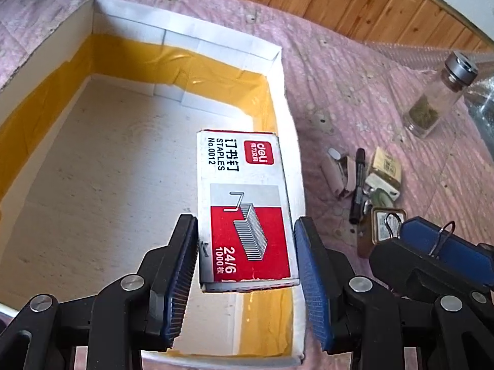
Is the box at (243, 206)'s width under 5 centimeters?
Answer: yes
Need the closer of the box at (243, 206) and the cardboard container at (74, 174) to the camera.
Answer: the box
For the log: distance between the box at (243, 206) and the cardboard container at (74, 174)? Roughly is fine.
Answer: approx. 24 centimeters
